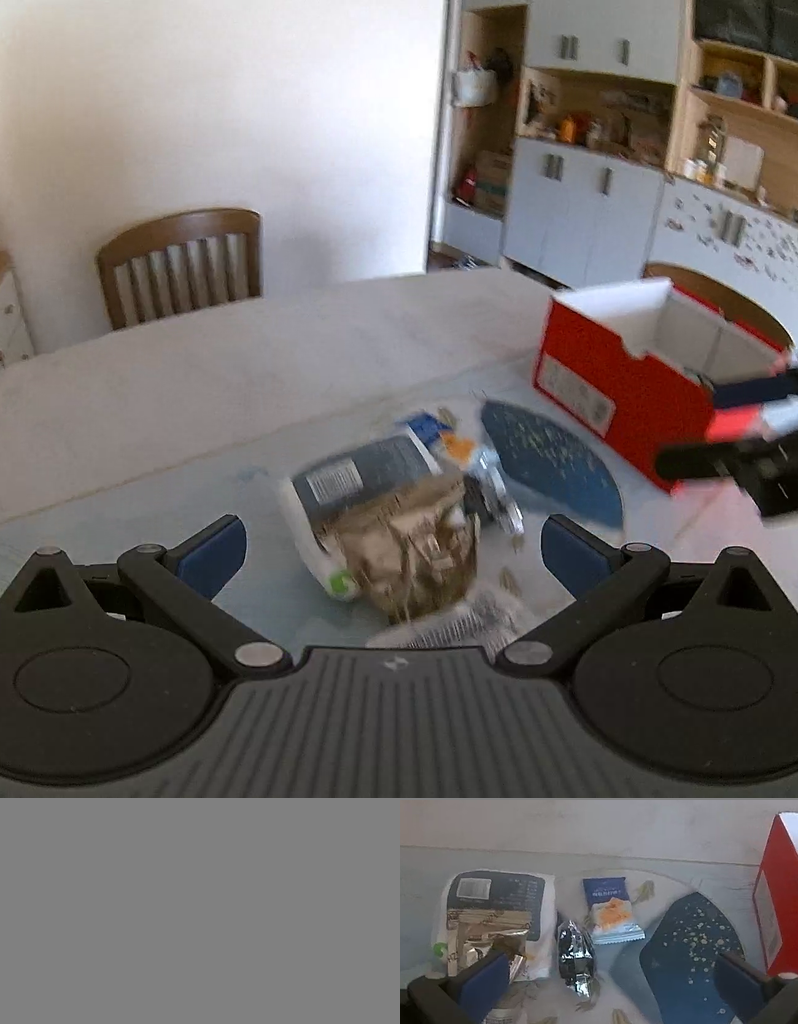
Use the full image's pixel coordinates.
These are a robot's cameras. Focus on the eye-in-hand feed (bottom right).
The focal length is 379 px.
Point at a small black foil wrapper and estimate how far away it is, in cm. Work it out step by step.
Pixel: (578, 953)
Edge pixels: (574, 922), (578, 995)
Apparent span = √((578 - 574)² + (995 - 922)²) = 73 px
Physical span ≈ 6.1 cm
Depth = focal length × physical span / apparent span = 379 × 6.1 / 73 = 31.7 cm
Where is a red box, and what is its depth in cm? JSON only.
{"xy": [789, 913], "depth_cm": 28.9}
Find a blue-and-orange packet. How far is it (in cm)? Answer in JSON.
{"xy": [612, 910], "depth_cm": 36.8}
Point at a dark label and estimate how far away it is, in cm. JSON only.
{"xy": [496, 895], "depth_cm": 32.5}
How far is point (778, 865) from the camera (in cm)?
32.6
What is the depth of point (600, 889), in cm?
39.4
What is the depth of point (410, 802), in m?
0.57
